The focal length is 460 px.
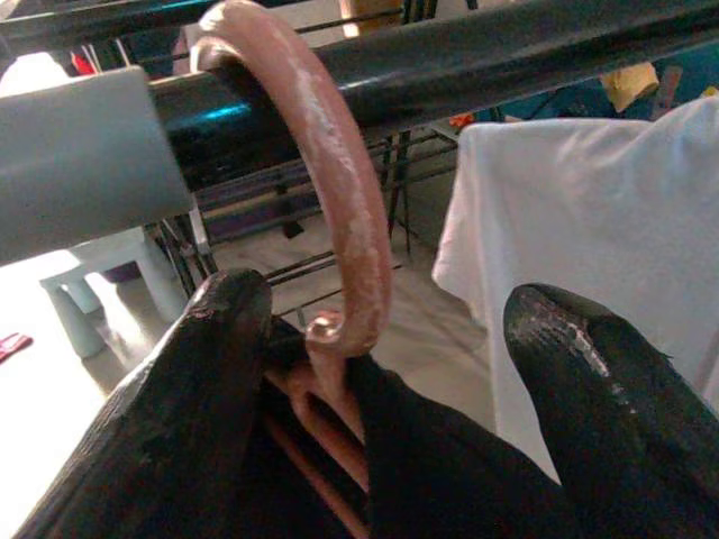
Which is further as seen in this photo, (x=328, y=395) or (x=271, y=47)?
(x=328, y=395)

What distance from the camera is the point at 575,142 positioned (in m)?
0.30

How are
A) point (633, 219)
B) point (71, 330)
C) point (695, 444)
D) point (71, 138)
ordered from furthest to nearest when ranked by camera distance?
point (71, 330) > point (633, 219) > point (71, 138) > point (695, 444)

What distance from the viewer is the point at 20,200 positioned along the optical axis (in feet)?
0.26

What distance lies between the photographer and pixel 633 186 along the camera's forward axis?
279 mm

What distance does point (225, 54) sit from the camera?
0.262 ft

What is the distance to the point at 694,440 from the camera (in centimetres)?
5.6

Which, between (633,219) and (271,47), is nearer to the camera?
(271,47)

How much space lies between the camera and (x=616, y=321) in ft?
0.24

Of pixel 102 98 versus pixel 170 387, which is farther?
pixel 102 98

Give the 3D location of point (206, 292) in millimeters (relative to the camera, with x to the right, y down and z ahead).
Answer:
(-28, 4, 83)

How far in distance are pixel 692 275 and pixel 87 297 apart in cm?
121.4

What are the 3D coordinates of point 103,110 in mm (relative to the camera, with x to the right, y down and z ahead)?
(-47, -29, 82)

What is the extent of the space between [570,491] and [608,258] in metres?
0.27

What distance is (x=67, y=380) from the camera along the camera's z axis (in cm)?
98.3

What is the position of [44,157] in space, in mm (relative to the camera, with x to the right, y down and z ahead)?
(-55, -19, 79)

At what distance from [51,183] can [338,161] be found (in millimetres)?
53

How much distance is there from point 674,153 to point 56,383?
114.5cm

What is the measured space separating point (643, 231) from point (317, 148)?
285 millimetres

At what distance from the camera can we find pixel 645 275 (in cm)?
29.3

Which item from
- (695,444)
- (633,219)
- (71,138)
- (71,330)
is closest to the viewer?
(695,444)

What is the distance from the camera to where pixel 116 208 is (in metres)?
0.09
